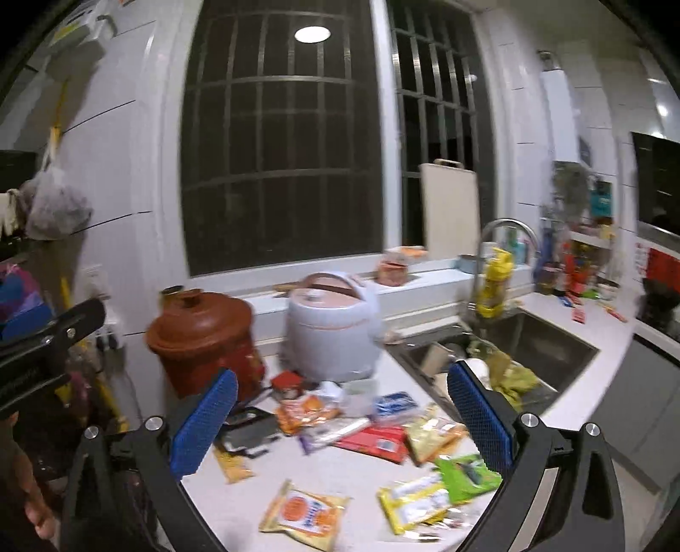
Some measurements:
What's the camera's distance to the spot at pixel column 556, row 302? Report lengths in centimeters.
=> 88 centimeters or so.
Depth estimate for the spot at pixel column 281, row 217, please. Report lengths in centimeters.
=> Approximately 85 centimeters.
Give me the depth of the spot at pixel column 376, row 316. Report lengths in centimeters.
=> About 50 centimeters.
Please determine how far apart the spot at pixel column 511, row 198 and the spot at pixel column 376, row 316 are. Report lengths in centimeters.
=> The distance is about 100 centimeters.
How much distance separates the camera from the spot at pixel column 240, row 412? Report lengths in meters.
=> The spot at pixel column 240, row 412 sits about 0.42 meters away.
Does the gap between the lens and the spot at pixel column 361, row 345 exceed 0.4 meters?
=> Yes.
